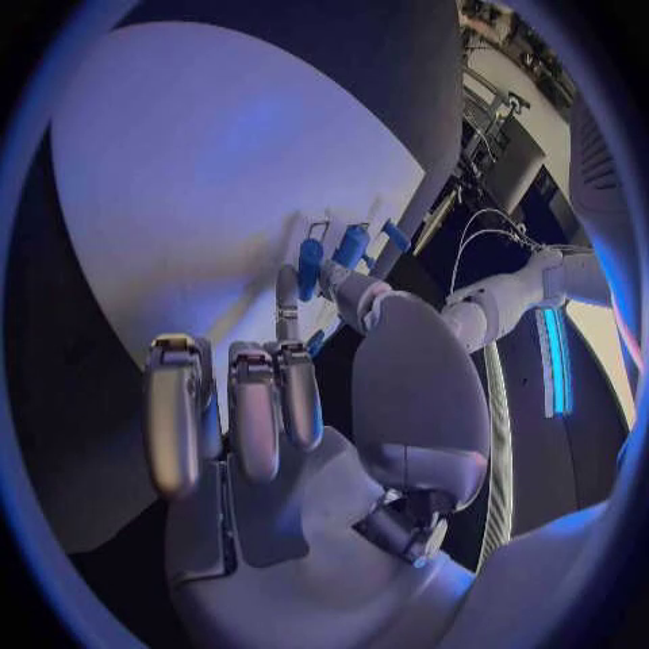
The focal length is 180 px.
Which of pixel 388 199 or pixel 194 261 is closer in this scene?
pixel 194 261

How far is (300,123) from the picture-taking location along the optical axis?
0.067 m

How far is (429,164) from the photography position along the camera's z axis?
23.4 cm

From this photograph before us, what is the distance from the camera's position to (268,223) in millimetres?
96

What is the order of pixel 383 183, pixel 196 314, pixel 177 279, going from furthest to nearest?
1. pixel 383 183
2. pixel 196 314
3. pixel 177 279

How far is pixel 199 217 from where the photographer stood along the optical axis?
2.45 inches

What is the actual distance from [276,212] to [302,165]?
0.085 feet

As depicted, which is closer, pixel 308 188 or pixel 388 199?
pixel 308 188

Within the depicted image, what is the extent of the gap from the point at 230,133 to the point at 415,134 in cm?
20.1

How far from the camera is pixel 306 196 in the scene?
0.340 feet

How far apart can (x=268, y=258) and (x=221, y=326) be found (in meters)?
0.050

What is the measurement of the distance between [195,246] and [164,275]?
1.8 cm

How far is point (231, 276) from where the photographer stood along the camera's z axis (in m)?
0.099

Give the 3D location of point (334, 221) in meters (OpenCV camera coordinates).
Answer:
(0.011, -0.056, 0.117)

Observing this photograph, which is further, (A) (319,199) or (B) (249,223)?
(A) (319,199)

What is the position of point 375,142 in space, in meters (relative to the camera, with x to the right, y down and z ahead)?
(0.044, -0.112, 0.111)

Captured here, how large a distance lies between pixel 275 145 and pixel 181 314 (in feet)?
0.275

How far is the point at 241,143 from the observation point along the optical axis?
0.056 meters

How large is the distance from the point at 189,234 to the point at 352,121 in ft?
0.341

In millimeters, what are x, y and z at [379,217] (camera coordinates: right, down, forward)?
(76, -107, 207)

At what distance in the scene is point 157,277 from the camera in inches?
2.38

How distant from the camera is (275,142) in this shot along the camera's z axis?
66 millimetres

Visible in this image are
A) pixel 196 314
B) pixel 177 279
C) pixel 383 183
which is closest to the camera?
pixel 177 279
